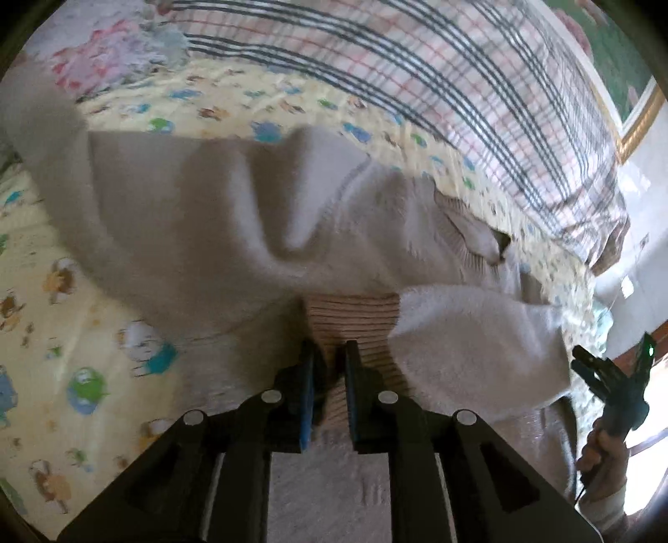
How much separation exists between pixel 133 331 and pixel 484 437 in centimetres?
15.3

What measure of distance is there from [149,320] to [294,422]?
9.2 cm

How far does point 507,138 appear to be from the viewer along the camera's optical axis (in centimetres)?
31.4

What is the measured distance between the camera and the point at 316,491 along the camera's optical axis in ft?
0.309

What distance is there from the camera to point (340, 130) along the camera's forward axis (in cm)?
24.8

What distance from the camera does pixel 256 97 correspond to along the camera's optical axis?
0.228 m

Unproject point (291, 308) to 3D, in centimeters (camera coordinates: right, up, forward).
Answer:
(-2.1, -1.6, 14.2)

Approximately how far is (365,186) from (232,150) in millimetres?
119

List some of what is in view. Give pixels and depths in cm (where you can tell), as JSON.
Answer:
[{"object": "small beige fleece sweater", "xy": [200, 209], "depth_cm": 14.8}, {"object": "yellow animal-print quilt", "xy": [50, 318]}, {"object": "floral cloth", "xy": [117, 54]}, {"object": "plaid pink-and-grey blanket", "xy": [417, 74], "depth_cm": 26.8}]

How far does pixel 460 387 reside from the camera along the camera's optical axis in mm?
162

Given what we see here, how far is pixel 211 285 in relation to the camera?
13.1 cm

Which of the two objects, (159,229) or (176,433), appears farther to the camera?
(159,229)

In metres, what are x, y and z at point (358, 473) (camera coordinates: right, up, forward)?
(0.015, -0.101, 0.107)

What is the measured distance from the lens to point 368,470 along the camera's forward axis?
109mm

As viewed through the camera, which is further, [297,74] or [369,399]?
[297,74]

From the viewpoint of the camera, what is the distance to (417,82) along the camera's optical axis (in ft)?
0.912

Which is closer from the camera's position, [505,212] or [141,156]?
[141,156]

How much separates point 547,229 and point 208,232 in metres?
0.638
